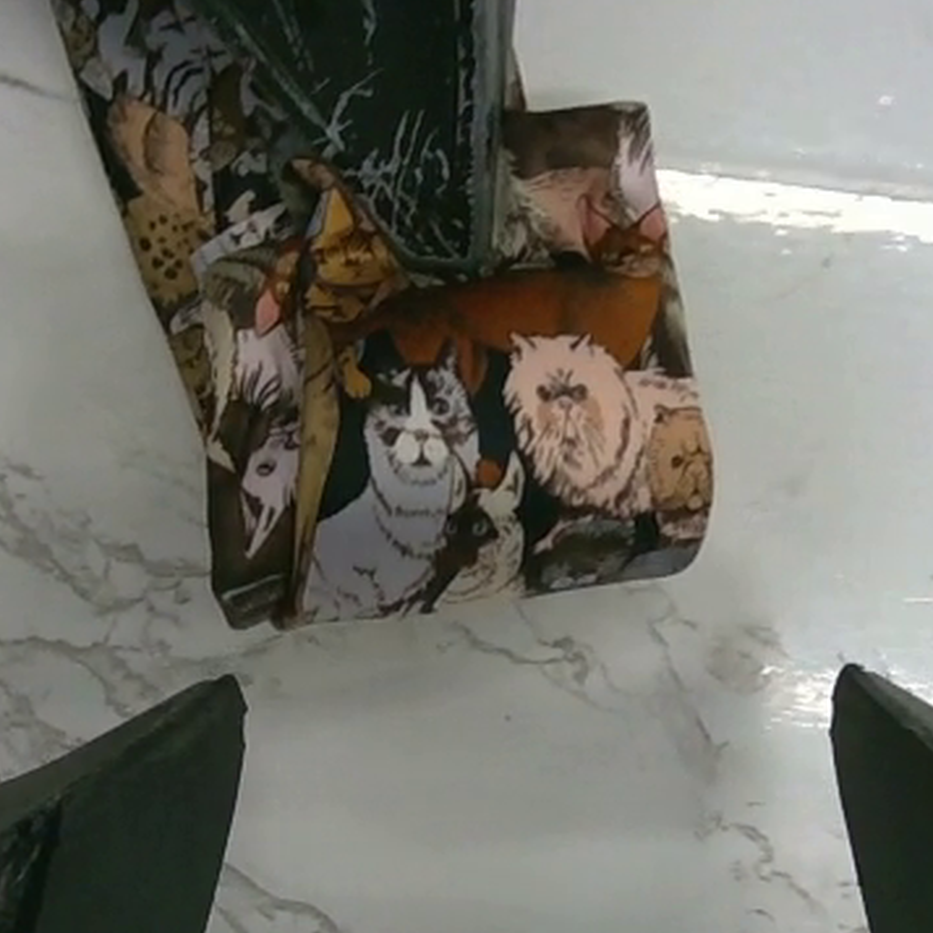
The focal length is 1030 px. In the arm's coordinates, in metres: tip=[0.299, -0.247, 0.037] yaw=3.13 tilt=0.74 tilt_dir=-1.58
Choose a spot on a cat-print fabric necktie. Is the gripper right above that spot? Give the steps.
Cat-print fabric necktie: at (435, 437)
Going straight down, the gripper lands at: (538, 660)
Gap right in the image ≈ -0.011 m
Gap up in the image ≈ 0.038 m
Image right, in the arm's axes = (cos(yaw), sin(yaw)) = (cos(3.13), sin(3.13)) = (-1.000, 0.012)
Image up, in the arm's axes = (-sin(yaw), cos(yaw)) = (-0.012, -1.000)
Move = gap right × image right + gap up × image up = -0.011 × (-1.000, 0.012) + 0.038 × (-0.012, -1.000) = (0.011, -0.038) m
Target = tip + move = (0.299, -0.247) + (0.011, -0.038) = (0.310, -0.285) m
Distance to move = √(0.011² + (-0.038)²) = 0.040 m
Lined up (within 0.02 m)? 0.040 ≥ 0.02, so no
